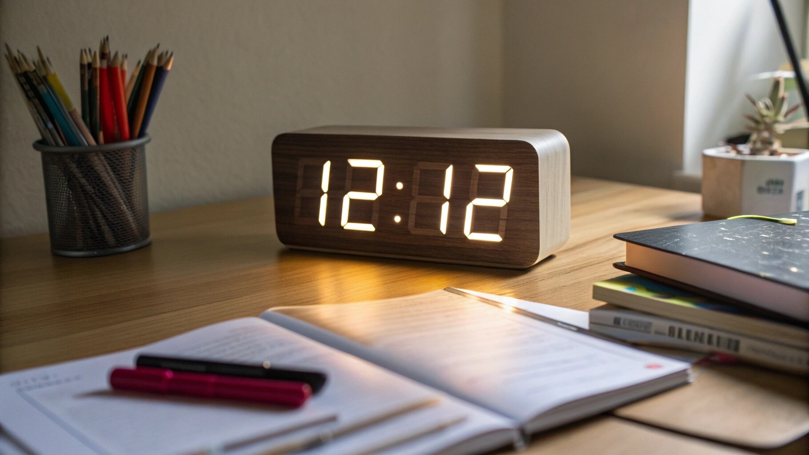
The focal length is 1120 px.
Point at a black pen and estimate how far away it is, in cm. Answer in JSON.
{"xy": [234, 370], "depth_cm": 69.7}
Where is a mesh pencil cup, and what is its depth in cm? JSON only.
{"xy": [96, 198], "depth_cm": 106.0}
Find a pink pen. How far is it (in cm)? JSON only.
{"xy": [210, 386], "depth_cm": 68.6}
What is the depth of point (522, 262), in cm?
99.4
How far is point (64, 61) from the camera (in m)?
1.207
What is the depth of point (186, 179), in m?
1.353
